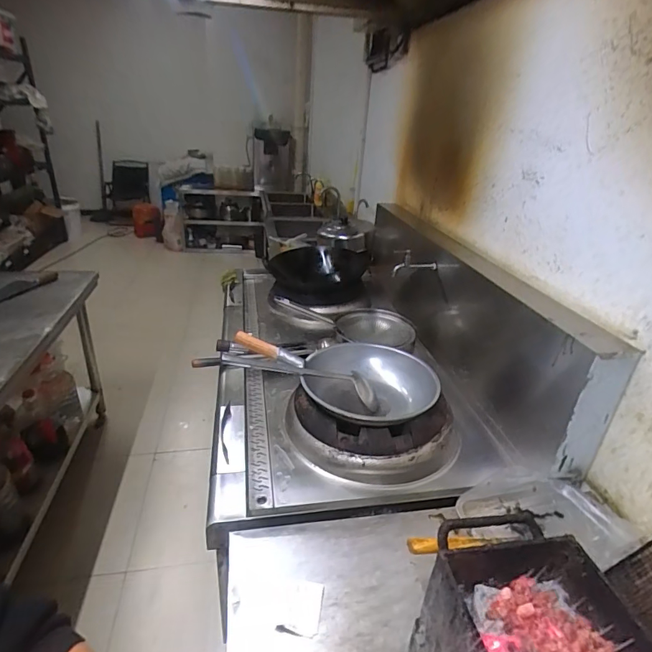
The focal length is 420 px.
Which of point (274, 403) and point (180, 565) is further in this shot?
point (180, 565)

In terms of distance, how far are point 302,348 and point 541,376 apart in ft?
2.459

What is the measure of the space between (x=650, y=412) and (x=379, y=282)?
4.839 ft

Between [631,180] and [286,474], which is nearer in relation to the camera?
[631,180]

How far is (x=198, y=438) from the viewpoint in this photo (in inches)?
88.65

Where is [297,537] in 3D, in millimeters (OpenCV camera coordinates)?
(-55, 409, 820)

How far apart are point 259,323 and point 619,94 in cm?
137.0

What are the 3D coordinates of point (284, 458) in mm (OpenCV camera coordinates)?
(-109, 343, 1096)

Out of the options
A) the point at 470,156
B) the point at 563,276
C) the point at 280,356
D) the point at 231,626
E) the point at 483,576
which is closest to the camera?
the point at 483,576

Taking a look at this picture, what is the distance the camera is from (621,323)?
873 mm

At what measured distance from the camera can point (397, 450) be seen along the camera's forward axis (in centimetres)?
101.5

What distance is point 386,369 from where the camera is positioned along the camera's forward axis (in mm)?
1267

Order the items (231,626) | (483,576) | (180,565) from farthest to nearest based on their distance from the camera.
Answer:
1. (180,565)
2. (231,626)
3. (483,576)

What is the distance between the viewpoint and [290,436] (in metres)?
1.132

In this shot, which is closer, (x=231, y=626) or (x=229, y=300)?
(x=231, y=626)

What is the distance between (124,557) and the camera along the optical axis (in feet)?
5.616

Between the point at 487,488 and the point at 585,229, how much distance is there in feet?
2.011

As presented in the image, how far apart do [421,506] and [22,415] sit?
67.37 inches

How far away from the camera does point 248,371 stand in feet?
4.625

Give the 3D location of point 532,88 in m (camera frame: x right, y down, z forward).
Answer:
(0.534, -0.613, 1.095)

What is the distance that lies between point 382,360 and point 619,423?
59.3 centimetres

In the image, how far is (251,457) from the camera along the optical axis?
107.5 centimetres

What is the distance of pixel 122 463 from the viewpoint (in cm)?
209.6
